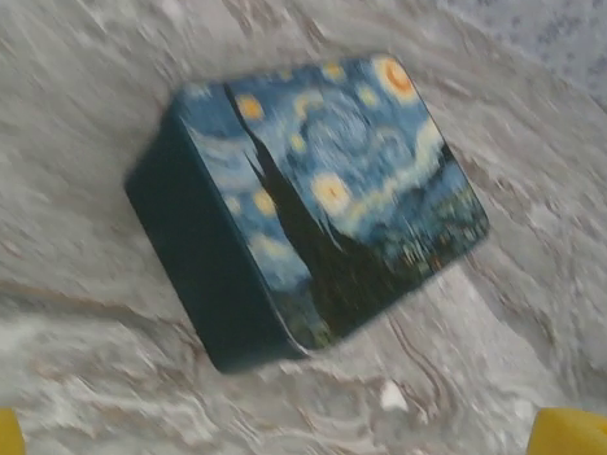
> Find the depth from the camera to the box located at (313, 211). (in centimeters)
23.4
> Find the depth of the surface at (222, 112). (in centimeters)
22.4
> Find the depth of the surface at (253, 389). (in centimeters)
26.5
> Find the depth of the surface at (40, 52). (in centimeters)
26.8
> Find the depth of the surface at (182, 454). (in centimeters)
23.1
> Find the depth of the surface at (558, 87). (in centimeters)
67.3
